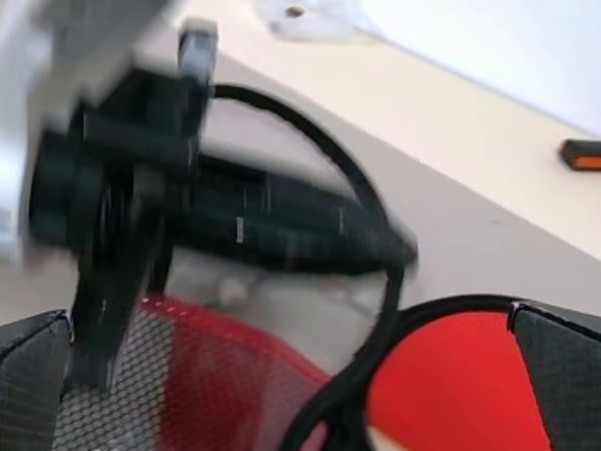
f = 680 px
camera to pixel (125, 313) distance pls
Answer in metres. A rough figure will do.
The depth is 0.19 m.
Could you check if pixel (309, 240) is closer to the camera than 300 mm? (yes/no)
Yes
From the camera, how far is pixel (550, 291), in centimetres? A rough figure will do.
Depth: 45 cm.
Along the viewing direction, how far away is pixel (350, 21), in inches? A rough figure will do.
About 30 in from the camera.
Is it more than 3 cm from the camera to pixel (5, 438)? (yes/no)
Yes
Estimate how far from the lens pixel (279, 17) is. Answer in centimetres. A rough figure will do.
75 cm, roughly.
